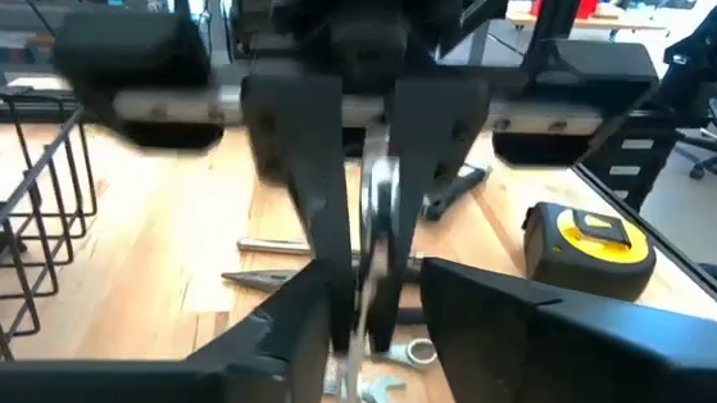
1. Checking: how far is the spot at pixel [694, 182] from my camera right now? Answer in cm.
200.5 centimetres.
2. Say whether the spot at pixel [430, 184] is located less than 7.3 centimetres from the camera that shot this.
No
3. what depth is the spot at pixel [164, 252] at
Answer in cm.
The spot at pixel [164, 252] sits about 31.8 centimetres away.
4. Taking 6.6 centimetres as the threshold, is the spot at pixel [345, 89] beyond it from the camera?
Yes
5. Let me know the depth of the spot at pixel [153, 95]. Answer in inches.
Maybe 5.8 inches.
